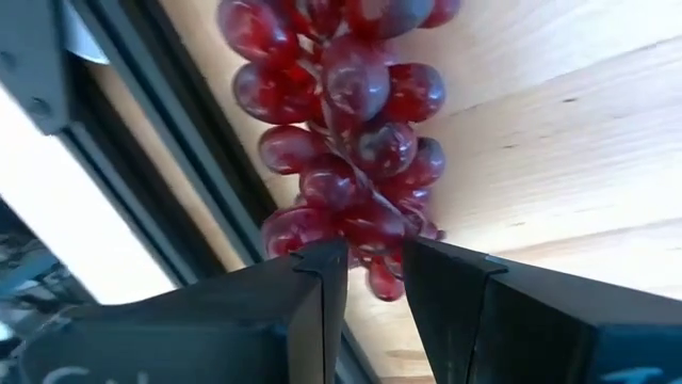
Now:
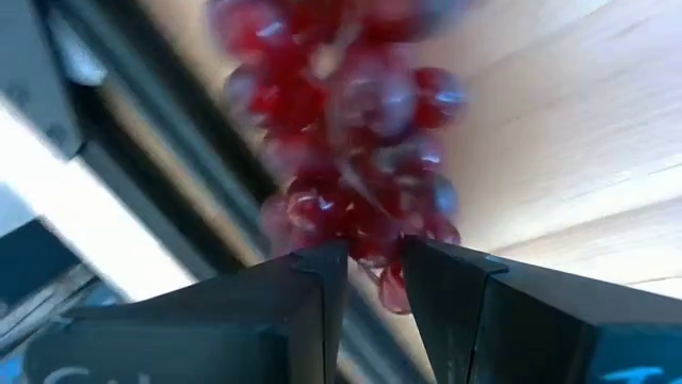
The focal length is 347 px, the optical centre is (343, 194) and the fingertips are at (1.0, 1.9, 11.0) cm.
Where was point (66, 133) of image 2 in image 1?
[54, 110]
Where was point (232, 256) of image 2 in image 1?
[216, 258]
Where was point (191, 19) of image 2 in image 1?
[204, 19]
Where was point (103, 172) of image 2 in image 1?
[87, 154]
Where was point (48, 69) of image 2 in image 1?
[49, 42]
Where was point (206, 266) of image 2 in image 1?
[188, 266]
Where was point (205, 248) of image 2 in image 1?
[188, 247]
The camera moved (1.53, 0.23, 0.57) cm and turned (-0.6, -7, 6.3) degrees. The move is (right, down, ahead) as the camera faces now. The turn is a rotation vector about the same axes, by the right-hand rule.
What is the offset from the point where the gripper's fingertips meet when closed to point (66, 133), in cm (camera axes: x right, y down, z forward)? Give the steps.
Match in image 1: (54, 110)
Lens distortion: small
Corrected for the turn = (54, 110) rotated by (0.6, 7, -6.3) degrees = (112, 141)
Disparity in x = 112 - 66 = 46 px
Pixels from centre = 112 - 343 = -231 px
Depth = (focal length × move right - pixels from centre × move ahead) / disparity = (347 × 1.53 - (-231) × 0.57) / 46 = (530.91 - (-131.67)) / 46 = 662.58 / 46 = 14.4 cm
Right of the camera ≈ -11.7 cm
Down from the camera ≈ -2.6 cm
From the fingertips = (right, down, depth) - fingertips = (-11.7, -2.6, 14.4) - (1.0, 1.9, 11.0) = (-12.7, -4.5, 3.4) cm
Would closing now pinch that exact spot? no
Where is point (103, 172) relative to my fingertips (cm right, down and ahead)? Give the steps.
Match in image 1: (87, 154)
Lens distortion: small
Corrected for the turn = (87, 154) rotated by (0.6, 7, -6.3) degrees = (144, 178)
Disparity in x = 144 - 103 = 41 px
Pixels from centre = 144 - 343 = -199 px
Depth = (focal length × move right - pixels from centre × move ahead) / disparity = (347 × 1.53 - (-199) × 0.57) / 41 = (530.91 - (-113.43)) / 41 = 644.34 / 41 = 15.7 cm
Right of the camera = (x - centre x) × depth / focal length = (103 - 343) × 15.7 / 347 = -10.9 cm
Down from the camera = (y - centre y) × depth / focal length = (172 - 194) × 15.7 / 347 = -1.0 cm
From the fingertips = (right, down, depth) - fingertips = (-10.9, -1.0, 15.7) - (1.0, 1.9, 11.0) = (-11.9, -2.9, 4.7) cm
Would closing now pinch that exact spot? no
